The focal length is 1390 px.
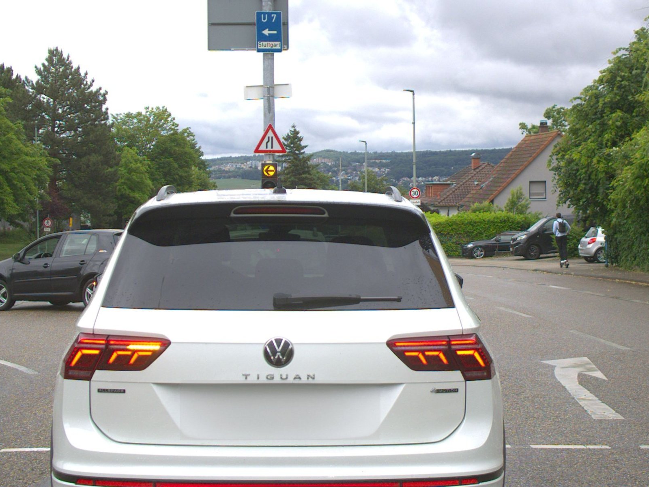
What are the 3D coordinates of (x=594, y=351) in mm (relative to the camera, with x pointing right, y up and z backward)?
(3219, -1275, -16598)

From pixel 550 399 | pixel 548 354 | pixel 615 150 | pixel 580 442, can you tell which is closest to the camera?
pixel 580 442

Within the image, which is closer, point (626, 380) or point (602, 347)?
point (626, 380)

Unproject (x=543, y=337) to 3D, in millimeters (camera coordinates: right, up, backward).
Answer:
(2922, -1245, -18575)

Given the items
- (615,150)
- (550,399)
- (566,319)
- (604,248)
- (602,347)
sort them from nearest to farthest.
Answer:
1. (550,399)
2. (602,347)
3. (566,319)
4. (615,150)
5. (604,248)

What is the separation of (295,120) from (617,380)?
69.0ft

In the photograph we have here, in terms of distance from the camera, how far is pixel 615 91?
46.2 m

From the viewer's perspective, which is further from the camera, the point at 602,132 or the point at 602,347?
the point at 602,132

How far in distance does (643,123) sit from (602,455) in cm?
3784

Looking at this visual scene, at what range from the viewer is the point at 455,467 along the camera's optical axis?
494 centimetres

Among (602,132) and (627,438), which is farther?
(602,132)

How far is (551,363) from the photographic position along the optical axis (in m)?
15.0

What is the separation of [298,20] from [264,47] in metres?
1.07

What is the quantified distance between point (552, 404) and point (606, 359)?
3.93 meters

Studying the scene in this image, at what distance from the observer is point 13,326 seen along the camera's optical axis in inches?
836

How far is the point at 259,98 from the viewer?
34114 millimetres

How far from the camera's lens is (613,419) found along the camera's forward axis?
35.7 ft

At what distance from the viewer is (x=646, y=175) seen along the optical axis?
39441mm

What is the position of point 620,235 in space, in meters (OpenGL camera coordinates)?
(10.17, 0.27, -47.75)

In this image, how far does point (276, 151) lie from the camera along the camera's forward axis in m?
34.0

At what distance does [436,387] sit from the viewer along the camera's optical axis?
4959 millimetres

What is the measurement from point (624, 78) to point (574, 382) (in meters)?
34.9

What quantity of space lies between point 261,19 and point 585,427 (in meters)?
24.9
